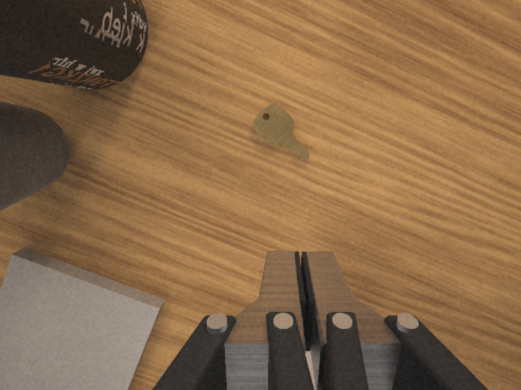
Report the depth value at the cup at (2, 155). (Unit: inches)
=> about 5.1 in
Are my finger tips less than 2 in off from the key at (279, 129)?
=> no
From the jaws, how far left or right is the cup at (2, 155)? (Unit: inches)
=> left by 4.8 in
What's the fingertip-to-target distance if the target is the tile at (65, 335)? (Unit: inches)
=> about 7.0 in
Which way, and how far, should the hand shift sideways to be centered on pixel (34, 86)? (Unit: inches)
=> left by 5.7 in
In this picture, the can at (44, 9) is left of the gripper or right?
=> left
How far is pixel (21, 124) displaced sideways from the gripper fingers? (Unit: inches)
=> left by 5.1 in
